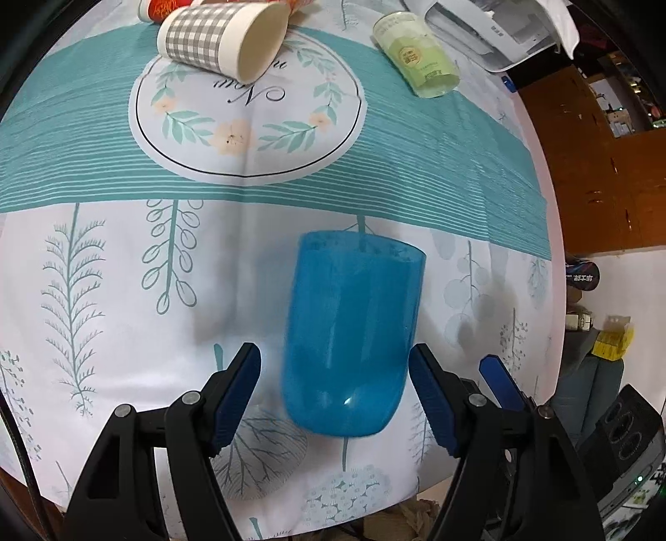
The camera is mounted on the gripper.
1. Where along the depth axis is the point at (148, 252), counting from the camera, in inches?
4.9 in.
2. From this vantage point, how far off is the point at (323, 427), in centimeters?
10.9 cm.
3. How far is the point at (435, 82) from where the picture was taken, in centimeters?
18.8 cm.
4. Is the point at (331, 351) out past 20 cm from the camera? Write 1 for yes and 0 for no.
0
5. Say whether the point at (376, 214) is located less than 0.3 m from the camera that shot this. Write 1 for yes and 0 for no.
1
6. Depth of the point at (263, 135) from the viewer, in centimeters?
15.4 cm.
